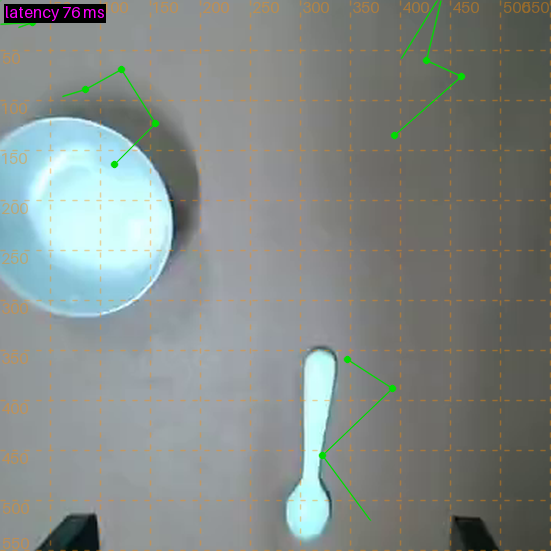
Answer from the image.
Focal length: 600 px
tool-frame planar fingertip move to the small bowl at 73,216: Left by 15.5 cm, up by 9.6 cm
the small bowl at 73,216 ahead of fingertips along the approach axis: 25.6 cm
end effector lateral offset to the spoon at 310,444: Right by 0.4 cm
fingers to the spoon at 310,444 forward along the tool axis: 28.8 cm
